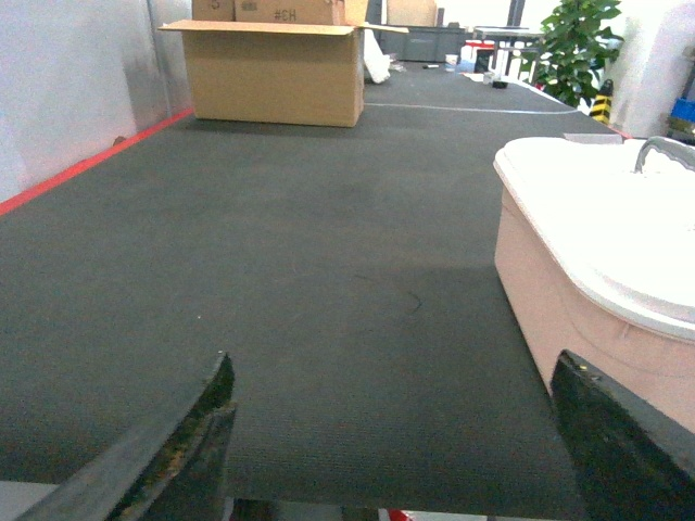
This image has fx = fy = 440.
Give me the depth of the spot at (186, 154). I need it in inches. 37.9 in.
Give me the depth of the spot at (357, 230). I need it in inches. 25.9 in.
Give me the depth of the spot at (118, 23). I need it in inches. 40.0 in.
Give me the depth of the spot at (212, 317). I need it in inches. 18.3 in.
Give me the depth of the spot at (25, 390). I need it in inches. 14.8 in.
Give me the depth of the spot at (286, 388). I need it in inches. 15.1 in.
